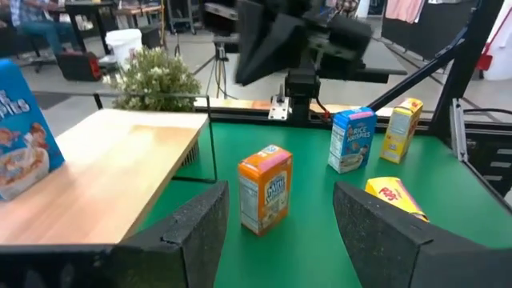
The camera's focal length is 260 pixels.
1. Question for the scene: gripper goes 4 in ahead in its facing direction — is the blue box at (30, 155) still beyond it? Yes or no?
Yes
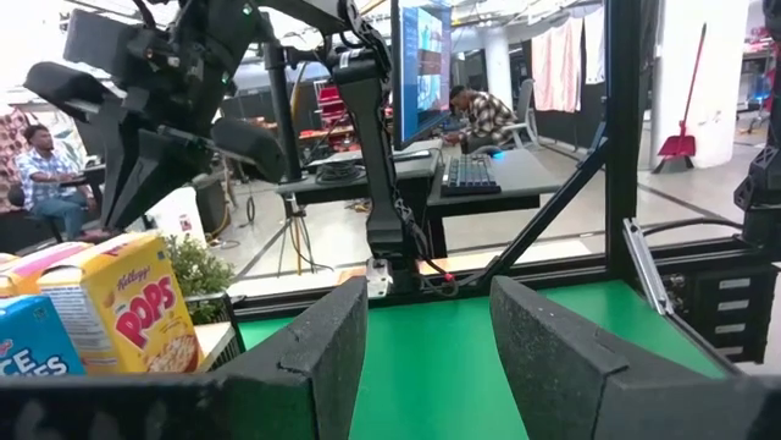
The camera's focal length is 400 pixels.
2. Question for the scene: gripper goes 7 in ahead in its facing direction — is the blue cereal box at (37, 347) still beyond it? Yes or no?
No
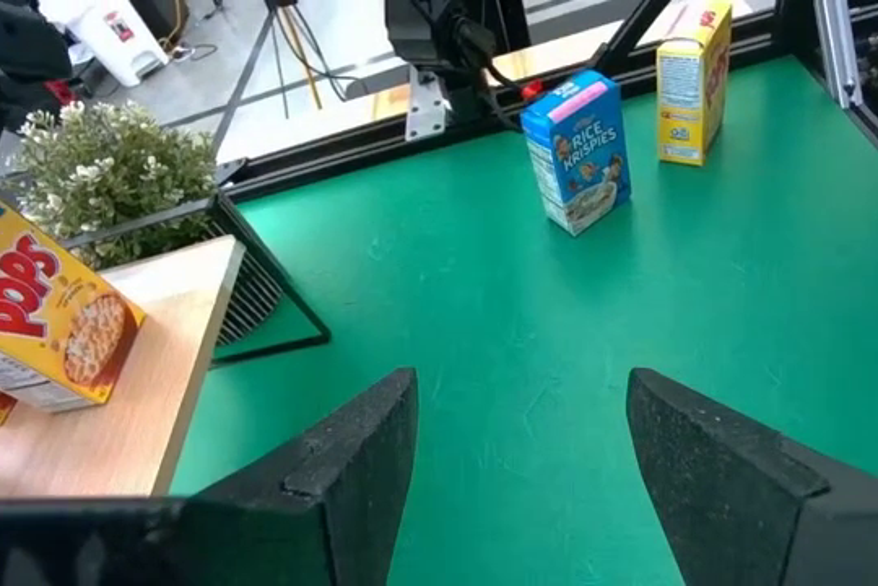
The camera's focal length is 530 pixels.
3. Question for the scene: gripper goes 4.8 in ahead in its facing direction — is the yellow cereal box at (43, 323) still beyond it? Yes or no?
Yes
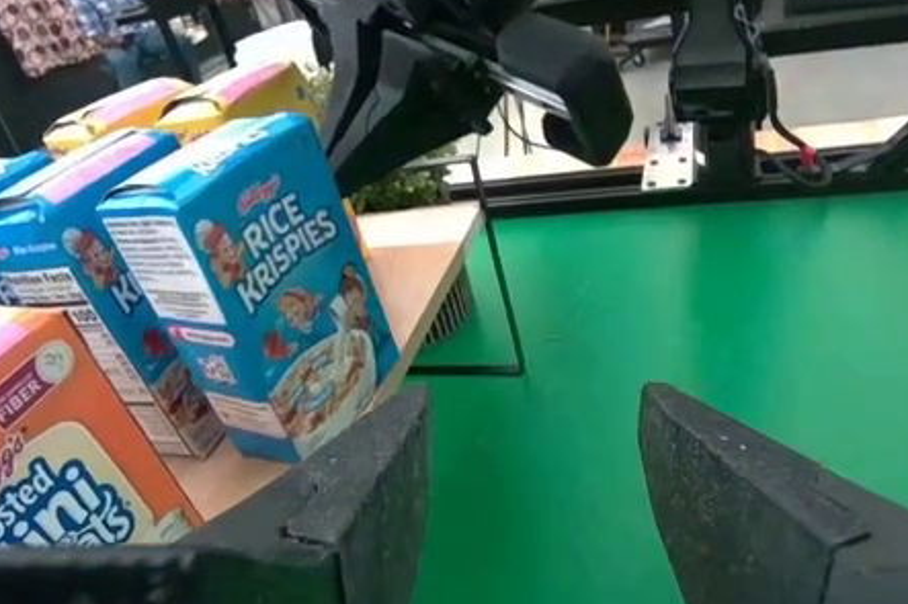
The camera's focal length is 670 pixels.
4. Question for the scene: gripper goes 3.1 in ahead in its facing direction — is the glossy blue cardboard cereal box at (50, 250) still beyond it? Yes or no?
Yes
